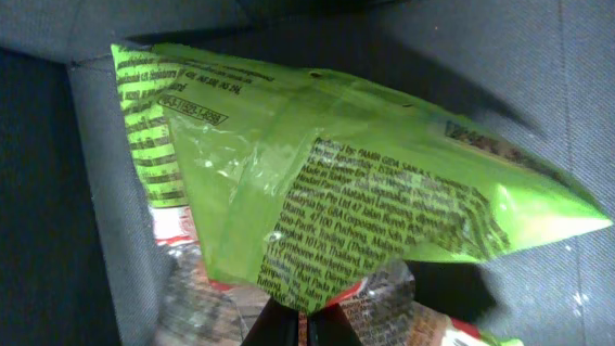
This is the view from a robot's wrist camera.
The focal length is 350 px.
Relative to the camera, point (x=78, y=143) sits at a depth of 13.4 centimetres.
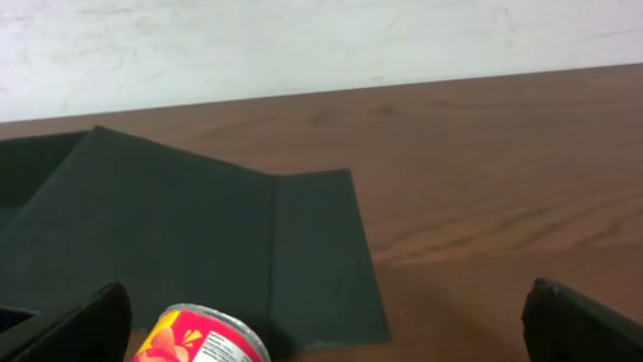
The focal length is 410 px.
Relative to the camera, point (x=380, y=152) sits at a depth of 45.6 centimetres.
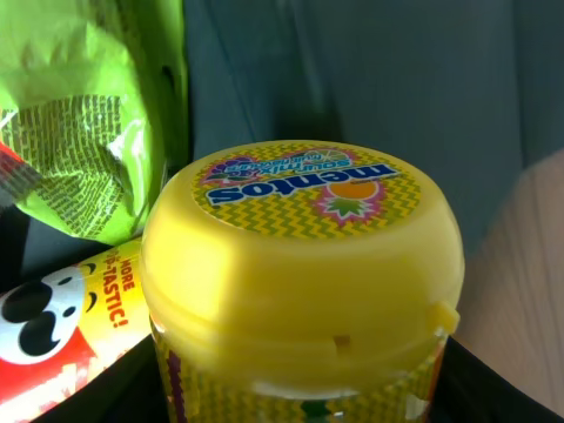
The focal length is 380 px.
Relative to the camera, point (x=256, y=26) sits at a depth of 17.1 centimetres.
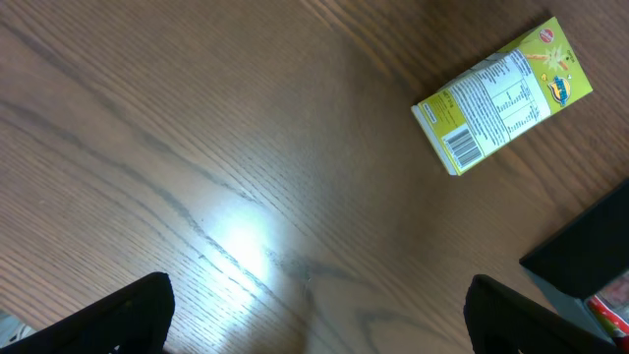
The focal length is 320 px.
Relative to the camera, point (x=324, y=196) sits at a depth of 33.3 centimetres.
